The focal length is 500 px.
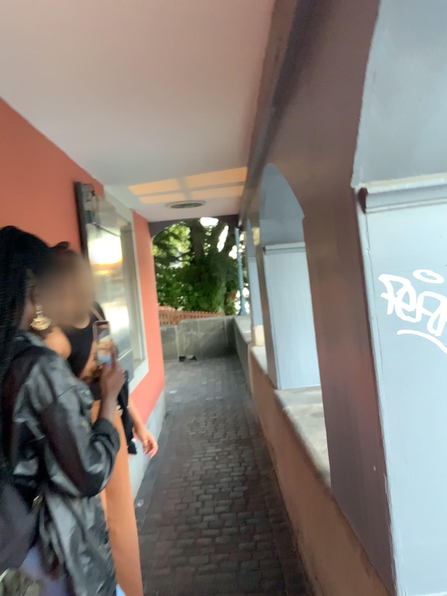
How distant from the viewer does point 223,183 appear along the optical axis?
12.1 ft

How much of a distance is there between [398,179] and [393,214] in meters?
0.08

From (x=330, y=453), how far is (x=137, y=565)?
1.51 metres

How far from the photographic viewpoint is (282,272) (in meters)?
3.25

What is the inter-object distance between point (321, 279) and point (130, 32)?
35.2 inches

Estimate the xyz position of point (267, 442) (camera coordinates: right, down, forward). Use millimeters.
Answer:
(324, 1081, 3584)

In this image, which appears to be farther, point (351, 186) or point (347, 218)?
point (347, 218)

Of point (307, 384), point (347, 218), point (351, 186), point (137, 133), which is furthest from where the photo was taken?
point (307, 384)

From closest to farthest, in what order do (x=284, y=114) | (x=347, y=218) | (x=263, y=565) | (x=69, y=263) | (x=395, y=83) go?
(x=395, y=83)
(x=347, y=218)
(x=284, y=114)
(x=69, y=263)
(x=263, y=565)

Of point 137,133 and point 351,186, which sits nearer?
point 351,186

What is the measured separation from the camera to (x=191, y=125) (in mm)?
2295

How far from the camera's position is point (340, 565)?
59.5 inches

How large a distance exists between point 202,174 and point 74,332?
188 cm

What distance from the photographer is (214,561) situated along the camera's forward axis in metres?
2.60

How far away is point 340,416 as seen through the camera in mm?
1448

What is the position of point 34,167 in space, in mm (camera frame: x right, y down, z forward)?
(-796, -526, 2125)

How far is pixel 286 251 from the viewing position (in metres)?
3.19

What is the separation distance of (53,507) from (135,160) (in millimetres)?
2089

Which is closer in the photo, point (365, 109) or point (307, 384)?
point (365, 109)

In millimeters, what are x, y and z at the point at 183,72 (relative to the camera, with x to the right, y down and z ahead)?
(-133, -756, 1724)

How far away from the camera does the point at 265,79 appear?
175cm

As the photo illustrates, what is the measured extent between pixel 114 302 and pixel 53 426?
10.8ft

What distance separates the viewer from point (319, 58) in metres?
1.15
